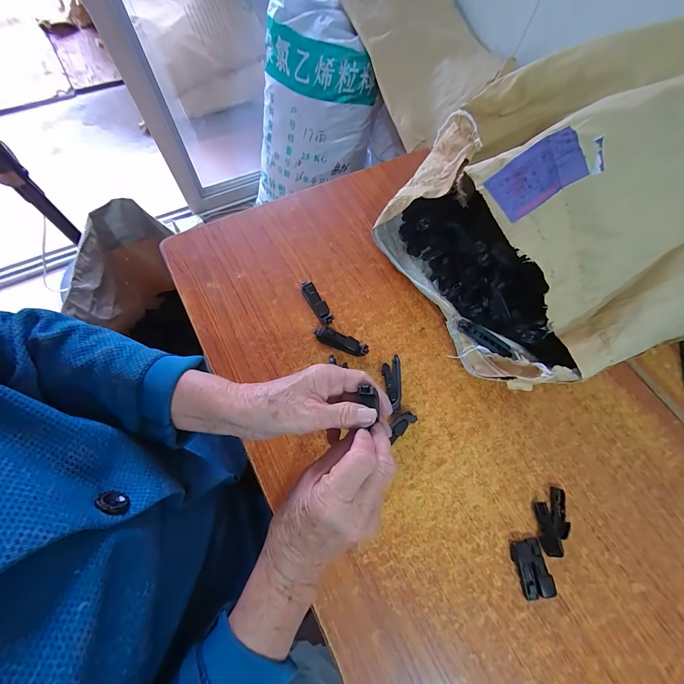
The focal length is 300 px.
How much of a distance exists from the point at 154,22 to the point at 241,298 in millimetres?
1398

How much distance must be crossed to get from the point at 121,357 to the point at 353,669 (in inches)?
14.16

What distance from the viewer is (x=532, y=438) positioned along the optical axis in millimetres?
380

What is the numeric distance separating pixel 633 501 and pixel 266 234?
58.4cm

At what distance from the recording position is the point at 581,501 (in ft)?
1.162

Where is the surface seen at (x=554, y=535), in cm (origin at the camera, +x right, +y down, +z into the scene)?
(22.8, 20.8, 32.7)

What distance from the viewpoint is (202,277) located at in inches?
17.30

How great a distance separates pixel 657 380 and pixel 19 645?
0.652 m

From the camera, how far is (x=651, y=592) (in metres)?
0.322

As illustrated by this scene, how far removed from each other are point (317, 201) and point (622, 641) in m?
0.651

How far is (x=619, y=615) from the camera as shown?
1.032 feet

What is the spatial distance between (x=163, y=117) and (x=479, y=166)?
995 millimetres

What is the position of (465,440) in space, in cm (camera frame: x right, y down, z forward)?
(15.2, 12.1, 37.5)

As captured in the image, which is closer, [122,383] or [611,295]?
[122,383]

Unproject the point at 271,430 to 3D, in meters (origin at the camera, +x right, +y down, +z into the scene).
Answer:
(-0.059, 0.074, 0.255)

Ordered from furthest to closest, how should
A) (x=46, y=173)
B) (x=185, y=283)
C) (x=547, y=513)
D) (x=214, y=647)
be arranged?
(x=46, y=173)
(x=185, y=283)
(x=547, y=513)
(x=214, y=647)

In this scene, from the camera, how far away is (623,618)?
1.029ft

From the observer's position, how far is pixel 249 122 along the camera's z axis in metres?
1.352

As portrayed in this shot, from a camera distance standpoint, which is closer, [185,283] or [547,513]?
[547,513]

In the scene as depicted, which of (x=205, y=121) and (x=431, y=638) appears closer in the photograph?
(x=431, y=638)

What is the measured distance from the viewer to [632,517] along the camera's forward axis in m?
0.350

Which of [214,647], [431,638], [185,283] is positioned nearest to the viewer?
[214,647]

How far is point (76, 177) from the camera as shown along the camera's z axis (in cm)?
132.6
